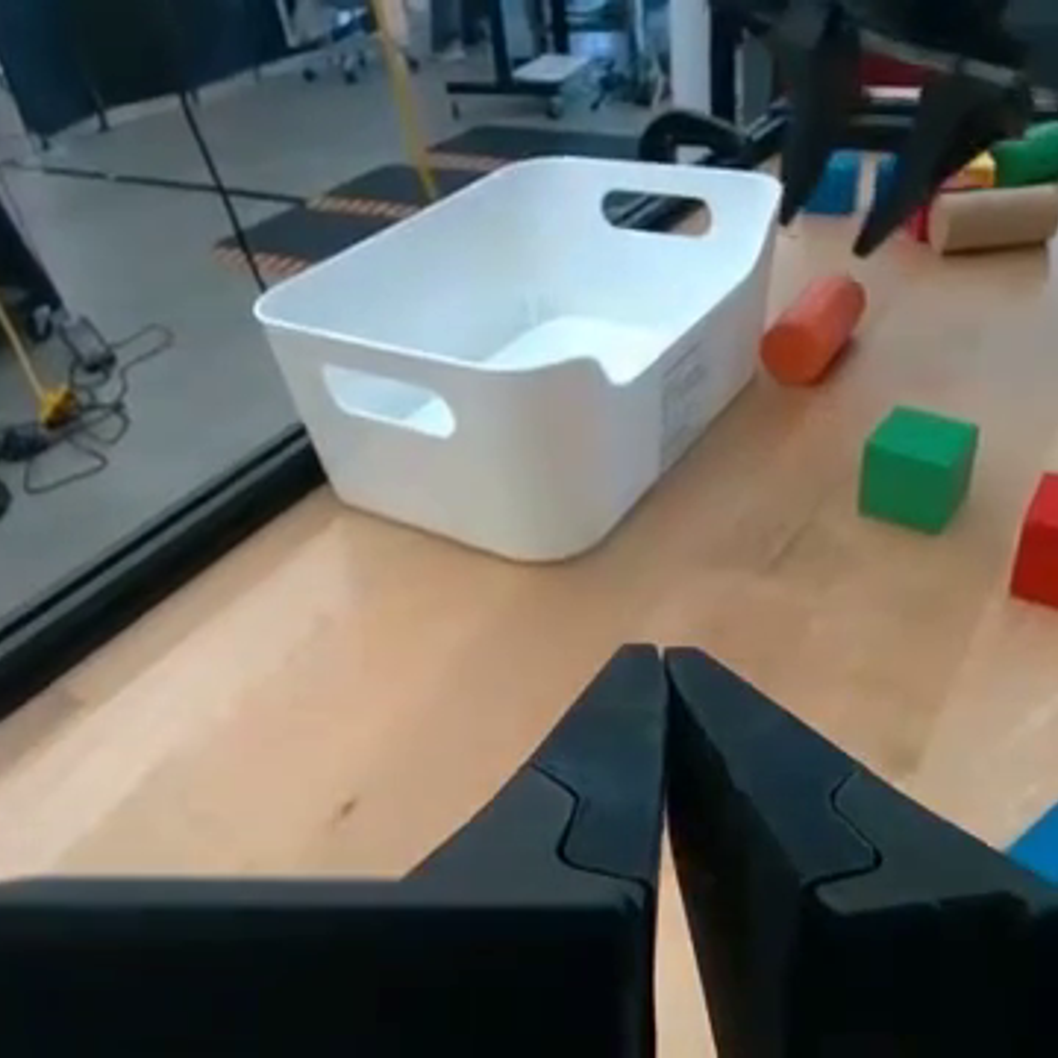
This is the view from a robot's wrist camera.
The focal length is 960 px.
Operator: Looking at the white bin at [451, 395] and the green cube at [921, 451], which would measure shorter in length if you took a ruler to it?
Robot: green cube
Operator: Which horizontal direction in the frame leads the green cube at [921, 451] to the white bin at [451, 395]?
Robot: left
